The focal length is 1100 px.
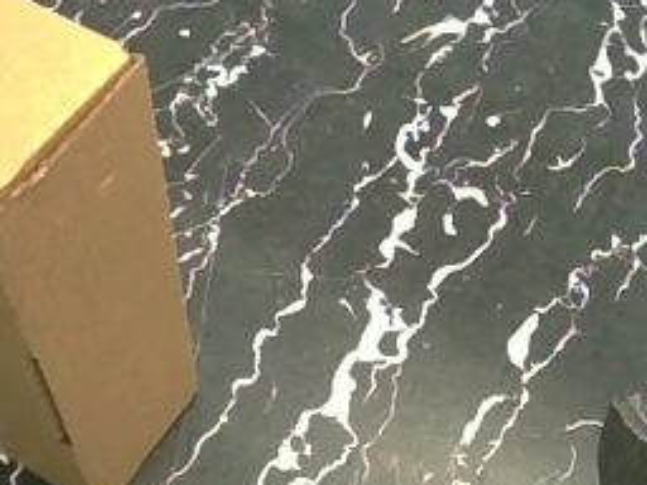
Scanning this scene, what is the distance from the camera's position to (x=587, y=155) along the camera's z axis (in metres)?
0.508

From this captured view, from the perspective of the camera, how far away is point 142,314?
0.338m

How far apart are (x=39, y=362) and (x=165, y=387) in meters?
0.091

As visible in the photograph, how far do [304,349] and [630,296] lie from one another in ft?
0.461

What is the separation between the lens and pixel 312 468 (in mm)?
404

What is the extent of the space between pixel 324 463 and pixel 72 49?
0.197 meters

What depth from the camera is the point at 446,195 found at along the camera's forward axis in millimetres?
487

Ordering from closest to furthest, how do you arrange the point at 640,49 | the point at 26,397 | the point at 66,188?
the point at 66,188 → the point at 26,397 → the point at 640,49

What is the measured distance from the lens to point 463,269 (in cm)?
46.3

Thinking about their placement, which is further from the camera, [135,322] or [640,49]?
[640,49]

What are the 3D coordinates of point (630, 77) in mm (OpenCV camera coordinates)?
(151, -81, 541)

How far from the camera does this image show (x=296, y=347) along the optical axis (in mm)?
435

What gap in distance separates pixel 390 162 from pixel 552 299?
0.097 metres

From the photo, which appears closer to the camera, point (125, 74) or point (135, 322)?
point (125, 74)

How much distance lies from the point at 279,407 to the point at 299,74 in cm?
18.0

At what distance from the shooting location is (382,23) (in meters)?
0.553

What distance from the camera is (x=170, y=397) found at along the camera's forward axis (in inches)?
15.41

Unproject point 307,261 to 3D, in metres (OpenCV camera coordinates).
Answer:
(-0.007, 0.008, 0.461)

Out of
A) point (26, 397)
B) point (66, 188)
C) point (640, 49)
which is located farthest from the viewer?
point (640, 49)

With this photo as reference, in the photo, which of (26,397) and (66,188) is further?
(26,397)

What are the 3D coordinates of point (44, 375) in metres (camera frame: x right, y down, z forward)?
(-0.077, 0.037, 0.302)

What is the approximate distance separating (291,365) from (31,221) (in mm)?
187

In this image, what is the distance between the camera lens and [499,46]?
1.799ft
